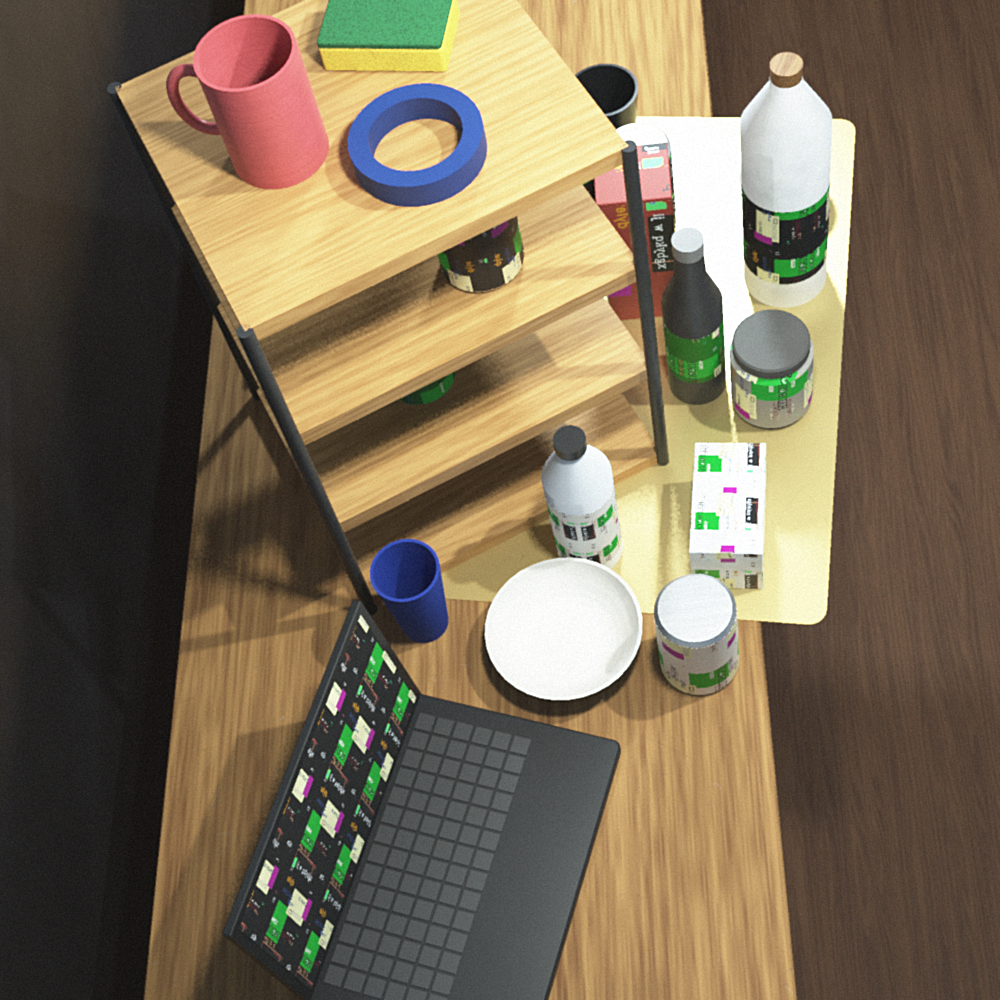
### the depth at the mug at (264, 114) in m? Round it. Format: JSON
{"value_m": 1.3}

### depth of the bowl at (563, 628)
(in m) Round it. Format: JSON
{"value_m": 1.6}

### How much extra distance from the camera does point (870, 590) have compared with point (530, 68) in m? Round it. Format: JSON
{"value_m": 1.0}

### Quick one: depth of point (771, 664) in m? Round it. Format: JSON
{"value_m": 2.4}

### Where along the depth axis is the jar at (771, 368), counting from the camera in m? Round it. Format: JSON
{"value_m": 1.6}

### Can you tell how far the bottle at (785, 187) is from the camera in m? Round it. Format: JSON
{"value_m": 1.6}

### please estimate depth for point (953, 773)
(in m) Round it. Format: JSON
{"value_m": 2.3}

